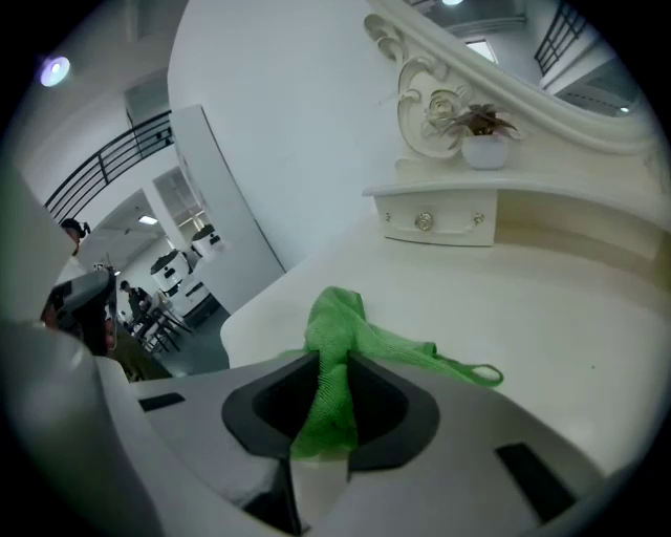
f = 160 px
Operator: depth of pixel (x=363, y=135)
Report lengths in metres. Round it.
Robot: 0.30
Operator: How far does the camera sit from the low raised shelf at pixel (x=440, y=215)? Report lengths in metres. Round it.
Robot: 0.17
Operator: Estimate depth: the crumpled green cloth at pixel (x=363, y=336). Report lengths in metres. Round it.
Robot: 0.10
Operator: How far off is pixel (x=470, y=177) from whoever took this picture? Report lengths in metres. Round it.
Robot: 0.12
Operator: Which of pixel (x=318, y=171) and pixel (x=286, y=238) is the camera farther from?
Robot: pixel (x=286, y=238)
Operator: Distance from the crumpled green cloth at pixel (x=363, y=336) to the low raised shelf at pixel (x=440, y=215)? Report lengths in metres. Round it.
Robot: 0.18
